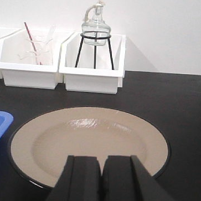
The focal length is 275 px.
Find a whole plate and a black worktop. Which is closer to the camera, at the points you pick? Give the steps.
Whole plate: at (89, 140), depth ~ 43.4 cm
Black worktop: at (186, 106), depth ~ 63.0 cm
Comparison: 43.4 < 63.0
Closer to the camera: whole plate
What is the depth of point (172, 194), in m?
0.370
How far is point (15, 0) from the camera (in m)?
0.807
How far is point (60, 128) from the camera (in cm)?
45.0
